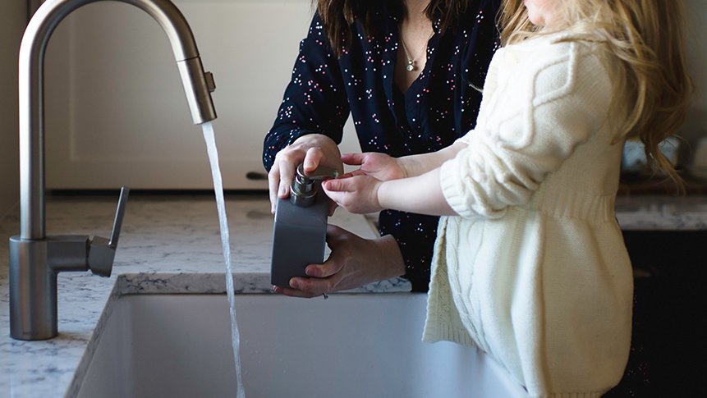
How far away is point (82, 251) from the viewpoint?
90 centimetres

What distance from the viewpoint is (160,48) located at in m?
1.79

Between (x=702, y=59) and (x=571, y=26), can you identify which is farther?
(x=702, y=59)

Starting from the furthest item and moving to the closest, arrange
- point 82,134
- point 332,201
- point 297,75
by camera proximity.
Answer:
point 82,134 → point 297,75 → point 332,201

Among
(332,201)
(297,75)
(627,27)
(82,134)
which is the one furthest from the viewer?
(82,134)

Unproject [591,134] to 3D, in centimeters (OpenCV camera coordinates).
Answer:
(24, -7, 86)

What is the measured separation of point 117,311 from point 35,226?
1.06 feet

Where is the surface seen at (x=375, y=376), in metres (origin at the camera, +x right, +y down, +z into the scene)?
(0.03, 0.27, 1.30)

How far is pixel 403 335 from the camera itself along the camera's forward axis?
4.19ft

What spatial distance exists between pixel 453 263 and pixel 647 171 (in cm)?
116

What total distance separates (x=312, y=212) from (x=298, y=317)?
31 centimetres

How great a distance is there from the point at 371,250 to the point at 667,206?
1.05 metres

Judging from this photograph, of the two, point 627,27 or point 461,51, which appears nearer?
point 627,27

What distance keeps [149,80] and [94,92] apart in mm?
115

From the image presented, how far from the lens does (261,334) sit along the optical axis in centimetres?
127

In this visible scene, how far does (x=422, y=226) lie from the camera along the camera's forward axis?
125cm

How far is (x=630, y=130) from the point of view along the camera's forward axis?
0.87 meters

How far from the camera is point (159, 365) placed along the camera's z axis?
1.24m

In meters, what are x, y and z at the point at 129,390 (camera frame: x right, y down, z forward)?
(-0.32, 0.27, 1.21)

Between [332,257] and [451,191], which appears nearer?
[451,191]

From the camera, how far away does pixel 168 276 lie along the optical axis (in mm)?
1219

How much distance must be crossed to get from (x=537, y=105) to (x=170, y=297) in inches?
25.3

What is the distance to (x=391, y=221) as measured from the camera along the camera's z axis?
1297 millimetres
